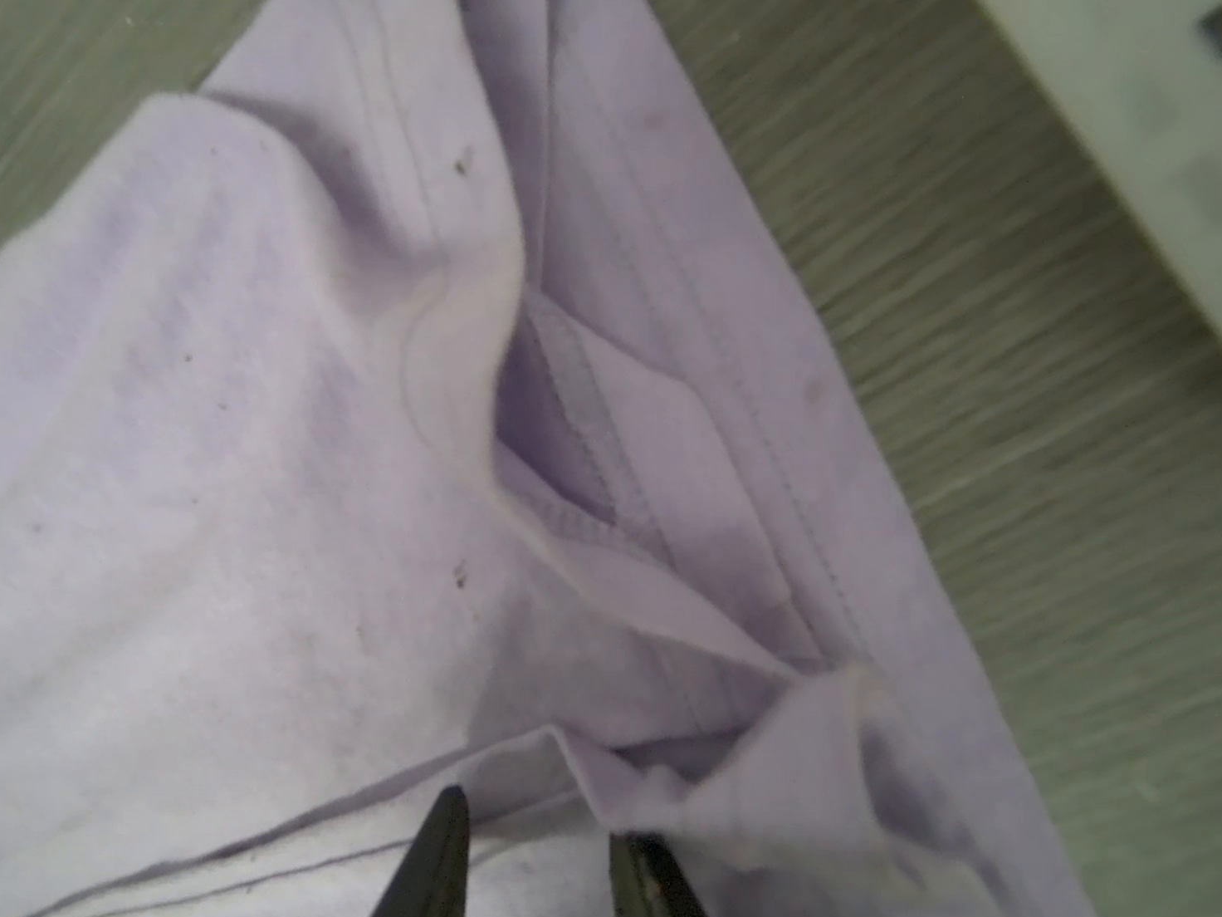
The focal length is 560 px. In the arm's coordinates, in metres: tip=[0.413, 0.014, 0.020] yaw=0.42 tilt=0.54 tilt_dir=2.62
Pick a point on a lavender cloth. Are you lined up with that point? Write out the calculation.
Lavender cloth: pixel (374, 478)
Where the gripper would land: (548, 801)
Error right in the picture ≈ -0.031 m
Error up in the picture ≈ 0.054 m
Picture right, in the arm's axes = (cos(yaw), sin(yaw)) = (cos(0.42), sin(0.42)) = (0.913, 0.408)
Picture up, in the arm's axes = (-sin(yaw), cos(yaw)) = (-0.408, 0.913)
Move = error right × picture right + error up × picture up = -0.031 × (0.913, 0.408) + 0.054 × (-0.408, 0.913) = (-0.050, 0.037) m
New position = tip + move = (0.413, 0.014) + (-0.050, 0.037) = (0.363, 0.051) m
Length of the move = √((-0.050)² + 0.037²) = 0.062 m
Lined up (within 0.02 m)? 0.062 ≥ 0.02, so no
